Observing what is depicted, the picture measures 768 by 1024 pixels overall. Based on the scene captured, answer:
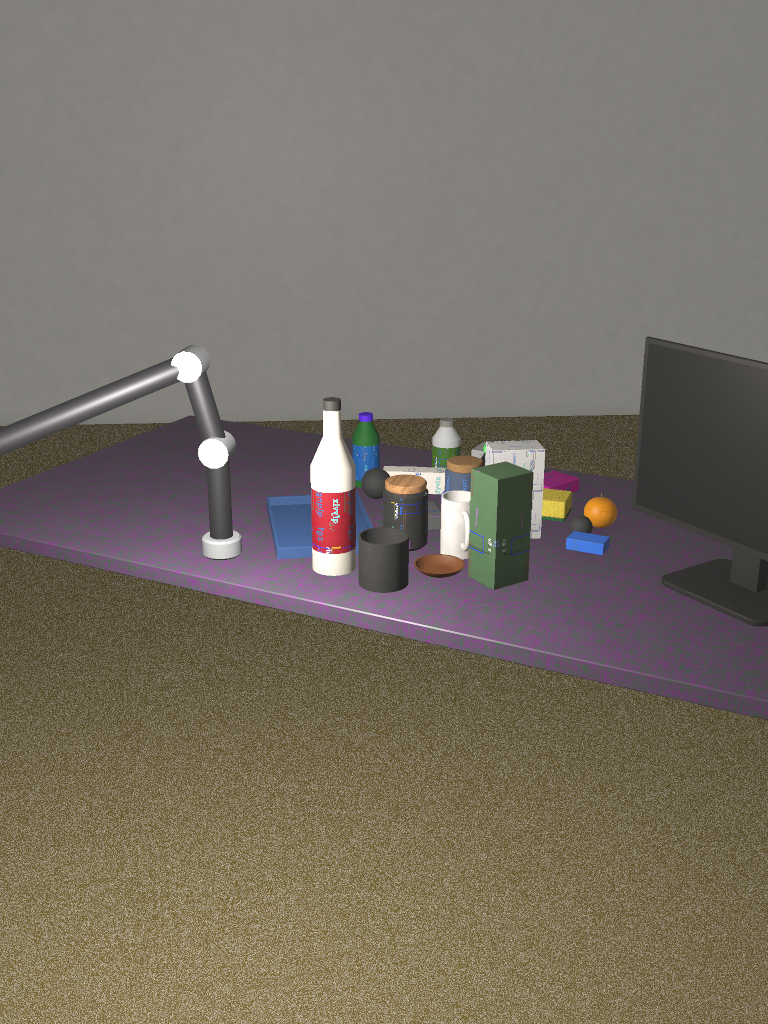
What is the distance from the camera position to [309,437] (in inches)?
108.03

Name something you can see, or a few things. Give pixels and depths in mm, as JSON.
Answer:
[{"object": "ball", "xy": [374, 482], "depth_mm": 2283}, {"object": "bottle", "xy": [333, 498], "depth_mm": 1896}]

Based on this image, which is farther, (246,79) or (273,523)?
(246,79)

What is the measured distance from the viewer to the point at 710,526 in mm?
1898

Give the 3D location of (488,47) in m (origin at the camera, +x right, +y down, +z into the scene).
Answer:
(0.467, -2.075, 5.062)

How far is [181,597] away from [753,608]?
85.60 inches

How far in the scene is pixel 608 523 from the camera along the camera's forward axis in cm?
214.3

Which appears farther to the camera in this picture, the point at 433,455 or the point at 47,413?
the point at 433,455

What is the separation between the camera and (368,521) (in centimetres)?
213.6

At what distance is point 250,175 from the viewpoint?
5172 mm

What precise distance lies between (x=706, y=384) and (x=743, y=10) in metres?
3.98

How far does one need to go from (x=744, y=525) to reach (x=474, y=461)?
0.49 metres

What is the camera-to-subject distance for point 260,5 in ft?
16.19

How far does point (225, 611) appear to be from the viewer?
349.0cm

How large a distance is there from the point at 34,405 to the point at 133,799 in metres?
3.33

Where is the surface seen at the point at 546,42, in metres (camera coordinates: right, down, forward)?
(0.728, -2.102, 5.073)

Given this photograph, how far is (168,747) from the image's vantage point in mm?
2755

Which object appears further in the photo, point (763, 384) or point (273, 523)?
point (273, 523)
